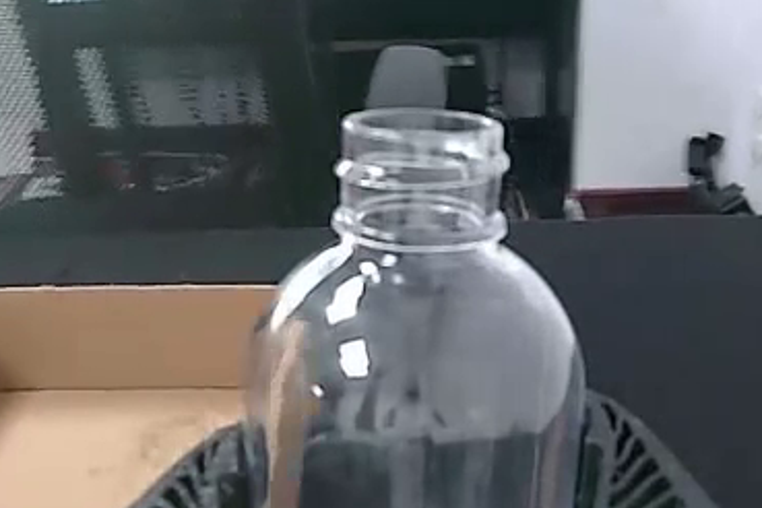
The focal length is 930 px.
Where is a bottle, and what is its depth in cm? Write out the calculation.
Pixel: (416, 374)
Opposite edges: (267, 443), (579, 443)
Apparent size = 579 - 267 = 312 px
True size ~ 3.8 cm
Depth = focal length * true size / apparent size = 930 * 3.8 / 312 = 11.3 cm
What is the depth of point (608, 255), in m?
0.45
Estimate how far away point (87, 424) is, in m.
0.38
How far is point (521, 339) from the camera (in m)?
0.11
